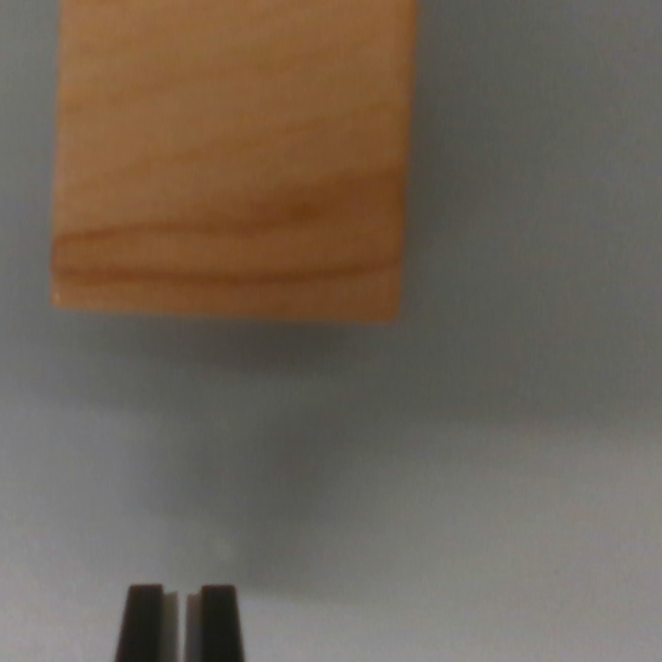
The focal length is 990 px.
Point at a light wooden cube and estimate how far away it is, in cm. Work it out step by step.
Pixel: (237, 95)
Endpoints: (57, 133), (406, 145)
Size in the image = sqrt((406 - 57)**2 + (145 - 133)**2) = 349 px
Real size ~ 4.3 cm
Distance from the camera = focal length * real size / size in the image = 990 * 4.3 / 349 = 12.2 cm
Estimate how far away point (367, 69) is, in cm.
12.1
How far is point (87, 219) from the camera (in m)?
0.123
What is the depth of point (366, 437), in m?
0.169
